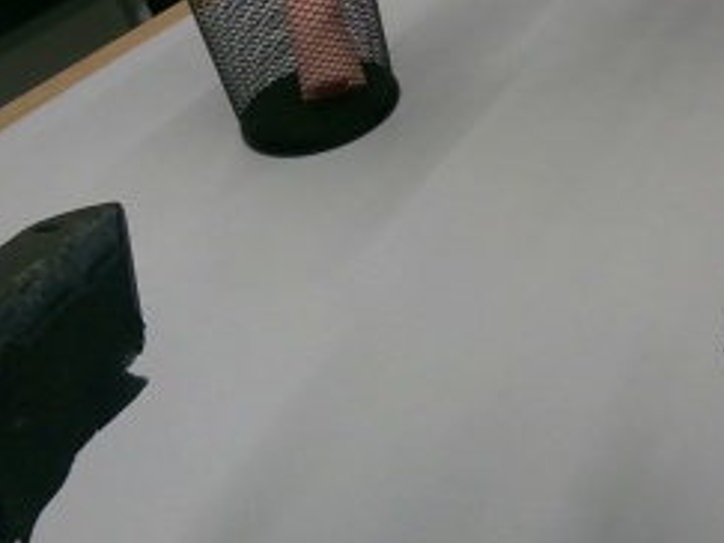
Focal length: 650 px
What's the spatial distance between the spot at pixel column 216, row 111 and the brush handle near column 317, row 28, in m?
0.109 meters

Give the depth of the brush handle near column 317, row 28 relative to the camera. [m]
0.276 meters

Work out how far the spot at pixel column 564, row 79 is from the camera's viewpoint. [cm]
30.0 centimeters

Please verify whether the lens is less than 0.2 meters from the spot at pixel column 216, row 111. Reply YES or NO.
NO

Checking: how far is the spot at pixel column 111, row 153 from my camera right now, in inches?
14.0 inches

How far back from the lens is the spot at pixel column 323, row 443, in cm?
18.5 centimeters

